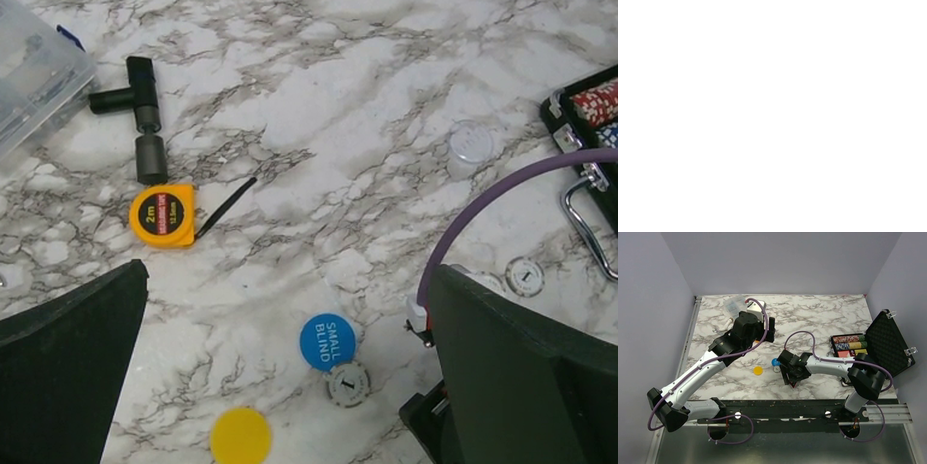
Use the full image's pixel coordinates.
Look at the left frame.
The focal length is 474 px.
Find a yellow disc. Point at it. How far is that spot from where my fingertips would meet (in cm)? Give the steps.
Where the fingertips would meet: at (285, 276), depth ≈ 14.9 cm
Yellow disc: at (240, 439), depth ≈ 38.9 cm
Forward = object depth - fingertip depth = 38.9 - 14.9 = 24.0 cm
Right of the fingertips ≈ -4.8 cm
Down from the fingertips ≈ 16.6 cm
Straight-line distance = √(forward² + right² + down²) = √(24.0² + (-4.8)² + 16.6²) = 29.6 cm
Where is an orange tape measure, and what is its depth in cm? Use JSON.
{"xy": [164, 215], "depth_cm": 41.8}
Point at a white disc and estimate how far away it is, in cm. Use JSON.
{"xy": [470, 141], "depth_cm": 49.9}
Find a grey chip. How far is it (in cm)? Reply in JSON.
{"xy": [349, 382], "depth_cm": 41.0}
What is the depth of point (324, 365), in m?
0.412
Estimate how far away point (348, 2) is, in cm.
53.5
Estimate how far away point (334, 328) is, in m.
0.422
